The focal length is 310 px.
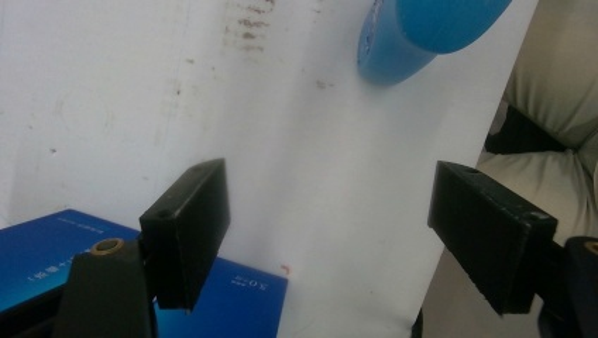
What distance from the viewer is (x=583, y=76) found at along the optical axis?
0.380m

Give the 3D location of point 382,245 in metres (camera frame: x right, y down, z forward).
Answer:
(0.083, 0.076, 0.305)

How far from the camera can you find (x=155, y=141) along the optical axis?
11.93 inches

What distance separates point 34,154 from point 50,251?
0.131 meters

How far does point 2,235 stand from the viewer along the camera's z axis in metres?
0.245

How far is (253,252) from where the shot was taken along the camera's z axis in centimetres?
31.4

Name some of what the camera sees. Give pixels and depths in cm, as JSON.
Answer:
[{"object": "box", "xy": [62, 247], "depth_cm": 25.2}, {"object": "bottle", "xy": [425, 34], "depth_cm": 13.6}]

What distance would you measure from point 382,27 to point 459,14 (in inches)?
1.86

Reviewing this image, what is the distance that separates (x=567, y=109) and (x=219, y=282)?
1.612 ft

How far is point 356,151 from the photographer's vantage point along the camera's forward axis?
0.292 metres

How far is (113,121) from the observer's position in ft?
0.993

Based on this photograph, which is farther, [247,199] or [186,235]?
[247,199]

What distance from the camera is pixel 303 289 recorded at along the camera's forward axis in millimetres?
317

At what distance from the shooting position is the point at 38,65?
0.981 ft

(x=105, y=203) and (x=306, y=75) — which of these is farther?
(x=105, y=203)

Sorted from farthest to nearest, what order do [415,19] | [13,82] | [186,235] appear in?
[13,82] → [415,19] → [186,235]

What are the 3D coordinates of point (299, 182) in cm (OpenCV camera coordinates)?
(0.0, 1.3, 30.0)

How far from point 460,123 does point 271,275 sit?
235 mm
